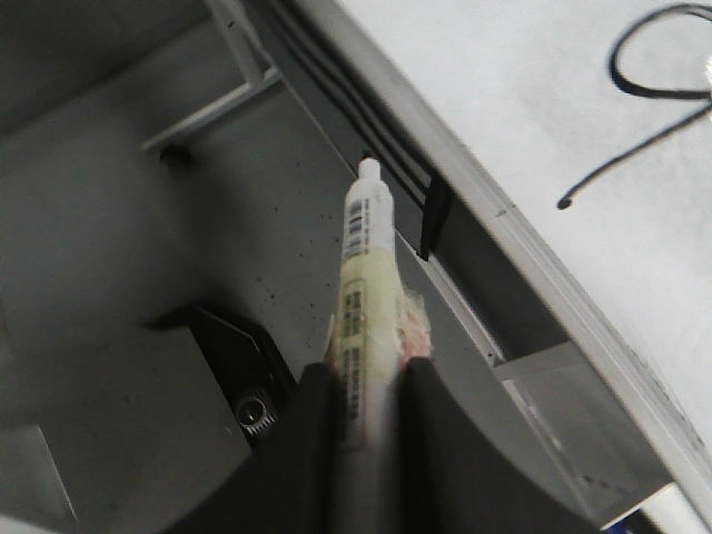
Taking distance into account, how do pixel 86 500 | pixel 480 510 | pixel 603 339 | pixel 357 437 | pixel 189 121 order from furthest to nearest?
pixel 189 121 > pixel 86 500 > pixel 603 339 > pixel 357 437 > pixel 480 510

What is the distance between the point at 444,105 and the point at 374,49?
0.06m

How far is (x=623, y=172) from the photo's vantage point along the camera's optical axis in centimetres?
23.2

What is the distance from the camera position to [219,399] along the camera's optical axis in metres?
0.86

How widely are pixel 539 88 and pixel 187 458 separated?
64.8cm

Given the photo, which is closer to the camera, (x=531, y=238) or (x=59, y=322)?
(x=531, y=238)

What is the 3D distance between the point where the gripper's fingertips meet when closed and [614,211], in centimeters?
17.2

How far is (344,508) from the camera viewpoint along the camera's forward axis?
0.274ft

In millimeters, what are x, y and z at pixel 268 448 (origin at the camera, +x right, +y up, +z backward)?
(-13, -28, -80)

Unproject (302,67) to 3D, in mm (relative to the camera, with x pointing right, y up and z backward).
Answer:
(-61, 195, -566)

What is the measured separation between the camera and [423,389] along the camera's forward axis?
0.318ft

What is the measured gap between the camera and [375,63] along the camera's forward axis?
12.01 inches

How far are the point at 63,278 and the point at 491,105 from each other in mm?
1135

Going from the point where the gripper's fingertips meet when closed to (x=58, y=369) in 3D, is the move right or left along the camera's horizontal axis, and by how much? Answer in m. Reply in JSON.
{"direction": "left", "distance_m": 0.342}

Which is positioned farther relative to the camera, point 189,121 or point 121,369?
point 189,121

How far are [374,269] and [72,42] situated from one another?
1.37 meters

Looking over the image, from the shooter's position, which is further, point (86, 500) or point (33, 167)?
point (33, 167)

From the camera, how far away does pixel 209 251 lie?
1159 mm

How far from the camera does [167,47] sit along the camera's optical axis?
4.263ft

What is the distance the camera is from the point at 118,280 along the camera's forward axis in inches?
45.34

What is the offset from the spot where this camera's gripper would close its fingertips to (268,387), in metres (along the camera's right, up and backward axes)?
(-0.160, -0.197, -0.827)

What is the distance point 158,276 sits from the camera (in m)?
1.15

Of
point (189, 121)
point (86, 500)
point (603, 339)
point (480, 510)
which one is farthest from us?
point (189, 121)

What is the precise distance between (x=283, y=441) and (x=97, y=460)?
0.60 metres

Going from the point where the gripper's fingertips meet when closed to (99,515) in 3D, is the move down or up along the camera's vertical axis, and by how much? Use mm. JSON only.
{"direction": "down", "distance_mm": 228}

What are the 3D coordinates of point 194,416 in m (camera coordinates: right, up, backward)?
(-0.236, -0.228, -0.775)

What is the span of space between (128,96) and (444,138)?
46.58 inches
